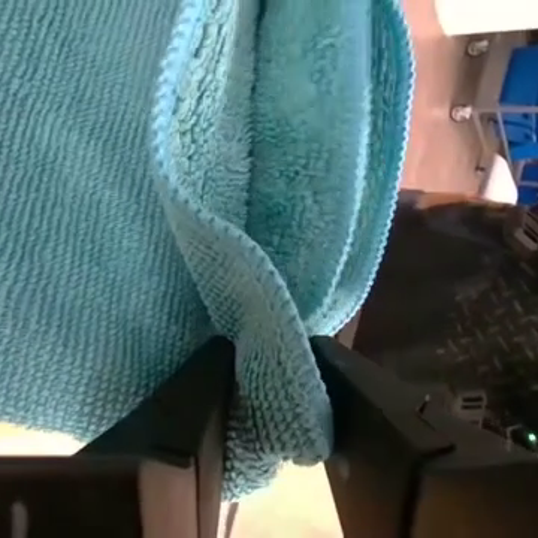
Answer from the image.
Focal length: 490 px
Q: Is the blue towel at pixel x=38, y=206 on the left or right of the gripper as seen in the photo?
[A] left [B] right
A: [A]
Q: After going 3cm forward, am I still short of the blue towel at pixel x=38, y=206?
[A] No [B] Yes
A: [A]
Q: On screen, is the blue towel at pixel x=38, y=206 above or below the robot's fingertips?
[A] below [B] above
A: [B]
